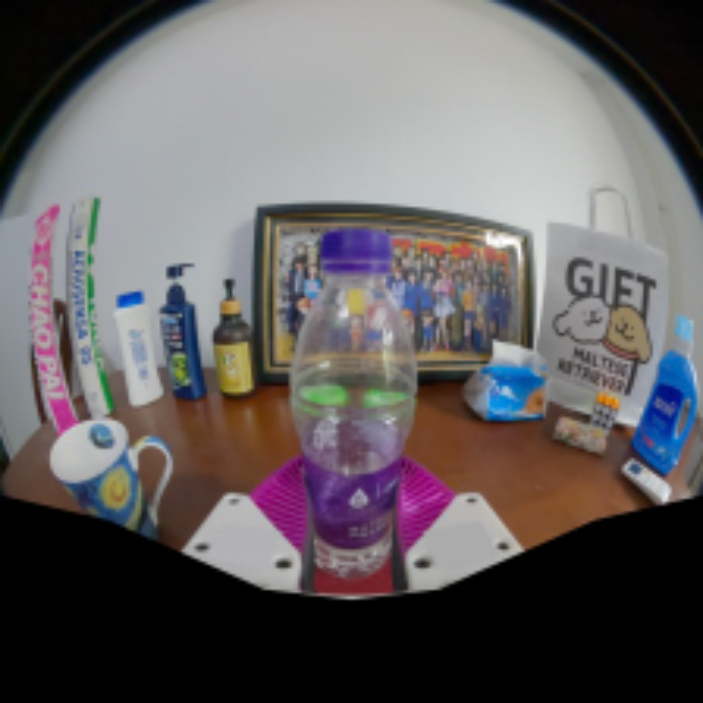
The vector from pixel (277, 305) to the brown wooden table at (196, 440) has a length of 28.6 cm.
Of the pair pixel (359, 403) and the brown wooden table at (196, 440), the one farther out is the brown wooden table at (196, 440).
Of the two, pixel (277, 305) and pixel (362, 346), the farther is pixel (277, 305).
